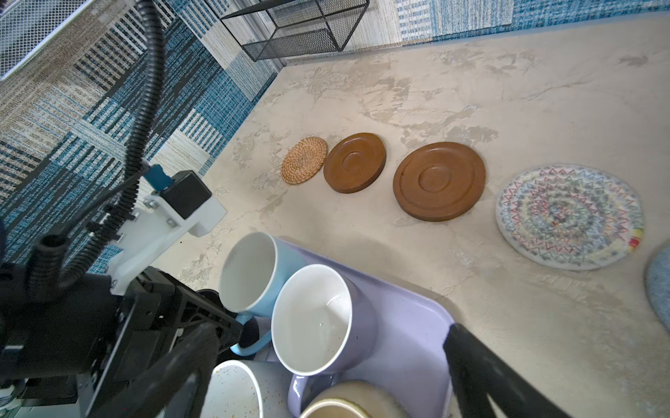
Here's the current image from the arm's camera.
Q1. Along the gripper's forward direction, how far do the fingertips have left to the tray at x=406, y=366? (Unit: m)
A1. 0.080 m

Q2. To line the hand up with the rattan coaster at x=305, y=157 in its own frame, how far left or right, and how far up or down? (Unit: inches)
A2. 1.7 in to the left and 1.7 in down

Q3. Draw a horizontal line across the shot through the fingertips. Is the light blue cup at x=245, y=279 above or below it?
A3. above

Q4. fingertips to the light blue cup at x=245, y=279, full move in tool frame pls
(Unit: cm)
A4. 10.0 cm to the left, 11.4 cm down and 15.5 cm forward

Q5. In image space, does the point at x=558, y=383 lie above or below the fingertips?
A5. below

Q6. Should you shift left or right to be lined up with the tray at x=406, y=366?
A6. right

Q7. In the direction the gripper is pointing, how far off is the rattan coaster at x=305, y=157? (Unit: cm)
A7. 39.2 cm

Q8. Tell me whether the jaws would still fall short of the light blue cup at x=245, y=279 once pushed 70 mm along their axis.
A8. yes

